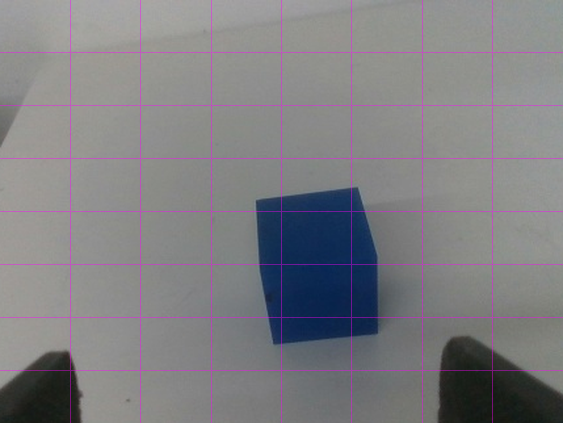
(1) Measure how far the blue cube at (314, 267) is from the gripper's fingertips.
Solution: Right now, the blue cube at (314, 267) is 4.6 inches from the gripper tips.
